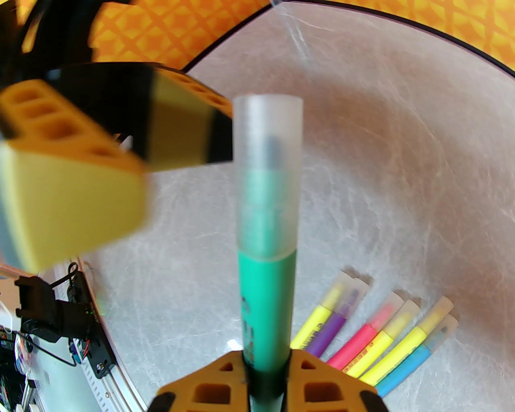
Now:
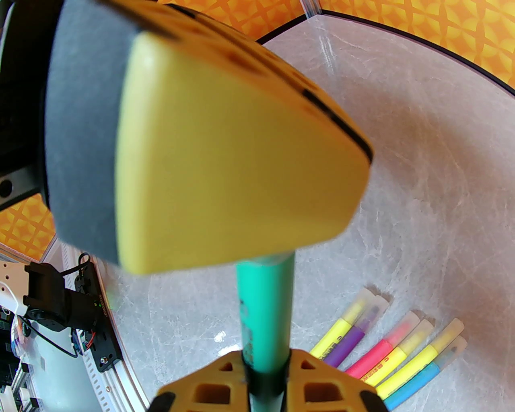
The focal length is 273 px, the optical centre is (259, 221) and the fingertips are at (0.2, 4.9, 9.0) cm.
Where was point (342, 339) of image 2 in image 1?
[323, 326]
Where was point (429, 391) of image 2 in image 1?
[422, 375]
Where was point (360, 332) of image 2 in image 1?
[340, 317]
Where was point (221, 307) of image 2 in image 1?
[201, 302]
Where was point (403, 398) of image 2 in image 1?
[393, 384]
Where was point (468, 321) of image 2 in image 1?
[457, 299]
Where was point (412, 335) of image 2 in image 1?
[396, 318]
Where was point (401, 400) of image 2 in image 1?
[392, 386]
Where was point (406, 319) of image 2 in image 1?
[388, 301]
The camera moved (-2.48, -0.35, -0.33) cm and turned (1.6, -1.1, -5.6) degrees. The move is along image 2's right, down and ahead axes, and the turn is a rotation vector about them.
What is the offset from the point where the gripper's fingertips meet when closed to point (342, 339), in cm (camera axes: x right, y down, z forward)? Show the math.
Same point in image 1: (323, 326)
Lens distortion: too large to triangulate
Depth ≈ 22.0 cm
Right of the camera ≈ 7.5 cm
Down from the camera ≈ 10.6 cm
From the fingertips = (right, down, depth) − fingertips = (7.5, 10.6, 22.0) − (0.2, 4.9, 9.0) = (7.3, 5.7, 13.0) cm
If I closed now, would that point be between the fingertips? no
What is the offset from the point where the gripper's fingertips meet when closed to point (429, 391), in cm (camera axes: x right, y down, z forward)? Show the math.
Same point in image 1: (422, 375)
Lens distortion: too large to triangulate
Depth ≈ 17.1 cm
Right of the camera ≈ 15.9 cm
Down from the camera ≈ 15.8 cm
From the fingertips = (right, down, depth) − fingertips = (15.9, 15.8, 17.1) − (0.2, 4.9, 9.0) = (15.7, 10.9, 8.1) cm
If I closed now, would that point be between the fingertips? no
